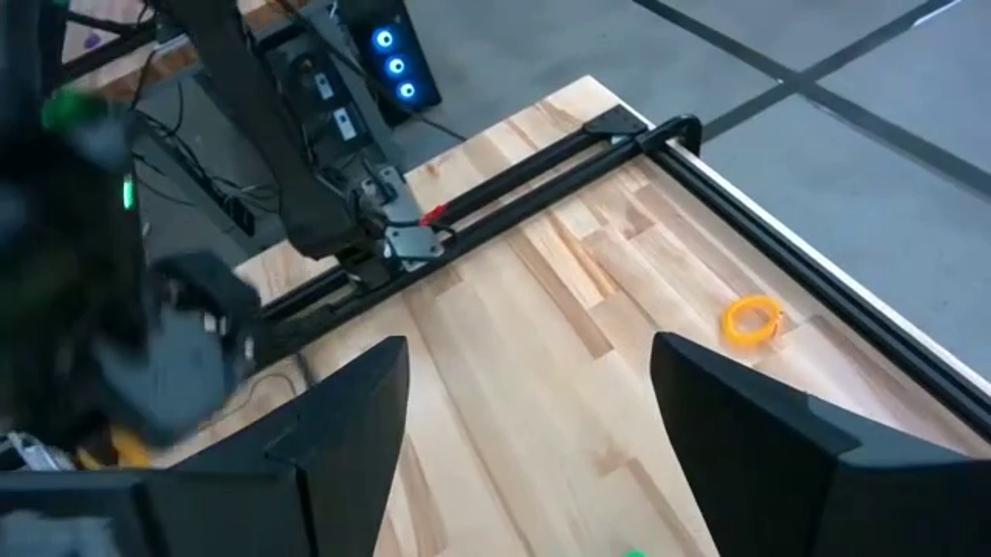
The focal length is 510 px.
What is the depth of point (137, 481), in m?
0.034
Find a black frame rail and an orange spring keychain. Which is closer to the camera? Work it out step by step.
Black frame rail: pixel (511, 184), depth ~ 63.3 cm
Orange spring keychain: pixel (753, 322), depth ~ 47.1 cm
Compare the depths: 47.1 < 63.3
Closer to the camera: orange spring keychain
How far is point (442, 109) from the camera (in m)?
2.157
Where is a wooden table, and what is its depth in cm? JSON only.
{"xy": [511, 334], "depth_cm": 53.0}
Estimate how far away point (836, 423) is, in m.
0.067
